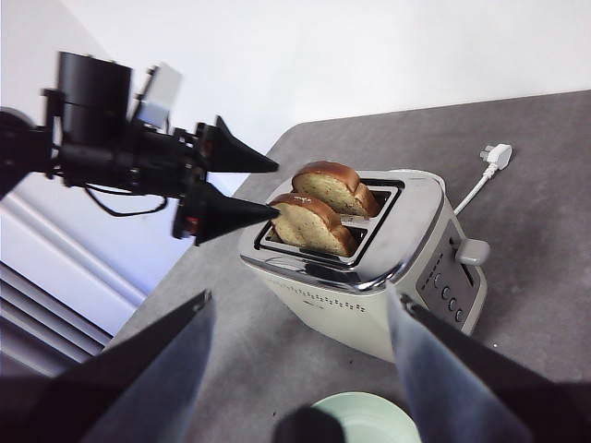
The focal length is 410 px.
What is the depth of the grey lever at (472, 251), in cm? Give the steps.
Actual size ~ 2.6 cm
Edges: (470, 265), (475, 239)
Apparent size = sqrt((475 - 470)**2 + (265 - 239)**2) = 26 px
Depth = focal length * actual size / apparent size = 410 * 2.6 / 26 = 41.0 cm
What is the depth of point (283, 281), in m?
0.47
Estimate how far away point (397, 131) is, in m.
0.86
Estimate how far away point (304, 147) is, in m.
1.04
